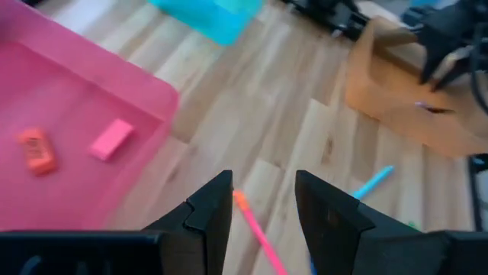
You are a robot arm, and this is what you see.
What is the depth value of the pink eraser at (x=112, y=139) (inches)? Maybe 11.1in.
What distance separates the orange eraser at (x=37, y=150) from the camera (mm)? It's roughly 260mm from the lens.
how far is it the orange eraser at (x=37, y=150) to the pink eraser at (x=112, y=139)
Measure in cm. About 7.3cm apart.
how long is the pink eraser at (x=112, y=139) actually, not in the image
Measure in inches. I'd guess 2.0in.
